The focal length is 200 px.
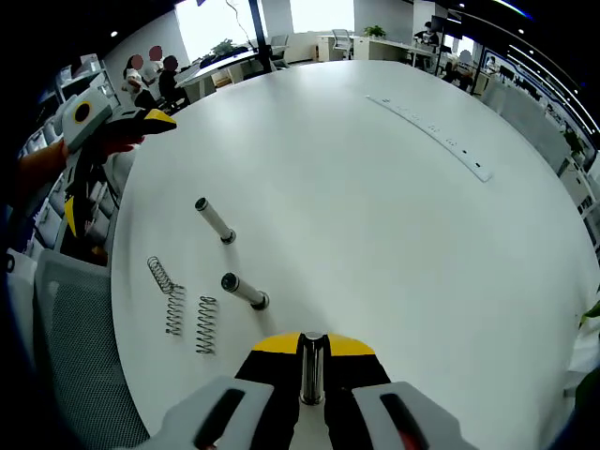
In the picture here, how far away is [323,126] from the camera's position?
0.28 meters

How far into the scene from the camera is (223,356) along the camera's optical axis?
141mm

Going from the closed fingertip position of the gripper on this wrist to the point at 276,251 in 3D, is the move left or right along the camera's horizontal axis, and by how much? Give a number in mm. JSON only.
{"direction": "left", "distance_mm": 35}

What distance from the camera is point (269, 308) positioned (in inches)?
6.30

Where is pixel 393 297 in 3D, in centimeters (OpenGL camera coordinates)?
(7.3, -5.0, -15.5)

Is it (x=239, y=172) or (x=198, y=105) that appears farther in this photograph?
(x=198, y=105)

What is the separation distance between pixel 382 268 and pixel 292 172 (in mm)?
154

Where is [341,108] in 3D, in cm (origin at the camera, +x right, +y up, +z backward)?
(6.3, 25.1, -31.7)

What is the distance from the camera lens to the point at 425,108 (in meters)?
0.32

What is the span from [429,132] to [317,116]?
0.675ft

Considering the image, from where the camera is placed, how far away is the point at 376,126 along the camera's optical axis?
0.28 m

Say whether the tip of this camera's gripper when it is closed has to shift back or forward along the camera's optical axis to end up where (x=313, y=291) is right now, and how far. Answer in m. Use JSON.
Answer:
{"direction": "forward", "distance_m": 0.039}

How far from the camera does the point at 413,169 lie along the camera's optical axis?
0.738ft

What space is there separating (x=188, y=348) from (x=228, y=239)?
0.389 feet

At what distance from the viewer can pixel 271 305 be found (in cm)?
16.2

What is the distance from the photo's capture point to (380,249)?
17.7 cm

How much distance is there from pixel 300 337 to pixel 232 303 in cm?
9.2

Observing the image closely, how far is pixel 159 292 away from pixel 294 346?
0.18 m

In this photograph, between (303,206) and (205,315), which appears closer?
(205,315)

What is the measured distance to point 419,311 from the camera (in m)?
0.15

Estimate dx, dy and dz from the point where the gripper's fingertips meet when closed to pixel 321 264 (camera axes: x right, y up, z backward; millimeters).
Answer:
(7, 39, -50)

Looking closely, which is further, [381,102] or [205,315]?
[381,102]

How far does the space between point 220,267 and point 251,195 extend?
9.1 centimetres

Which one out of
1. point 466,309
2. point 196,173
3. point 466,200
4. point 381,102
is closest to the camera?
point 466,309

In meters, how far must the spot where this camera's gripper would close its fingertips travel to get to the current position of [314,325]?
0.03

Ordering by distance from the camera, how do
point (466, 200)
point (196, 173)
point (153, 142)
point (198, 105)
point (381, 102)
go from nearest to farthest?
point (466, 200) → point (196, 173) → point (381, 102) → point (153, 142) → point (198, 105)

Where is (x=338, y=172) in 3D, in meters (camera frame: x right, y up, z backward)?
(0.036, 0.080, -0.228)
